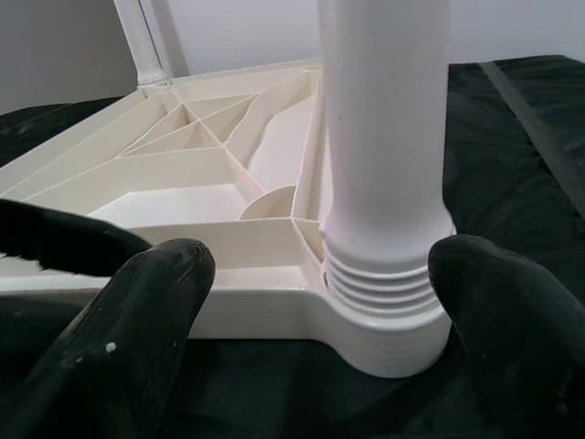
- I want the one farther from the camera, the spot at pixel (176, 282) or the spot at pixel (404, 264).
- the spot at pixel (404, 264)
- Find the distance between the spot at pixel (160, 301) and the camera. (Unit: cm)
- ~7.0 cm
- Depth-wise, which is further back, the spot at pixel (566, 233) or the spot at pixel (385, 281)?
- the spot at pixel (566, 233)
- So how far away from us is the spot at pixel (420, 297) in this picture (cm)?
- ~12.5 cm
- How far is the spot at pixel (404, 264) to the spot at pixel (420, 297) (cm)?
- ~1.5 cm
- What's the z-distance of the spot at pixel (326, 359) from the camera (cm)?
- ~15.6 cm
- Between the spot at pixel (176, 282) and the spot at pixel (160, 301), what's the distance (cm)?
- ~0.8 cm
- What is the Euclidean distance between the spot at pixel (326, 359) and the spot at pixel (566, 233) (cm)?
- ~15.1 cm
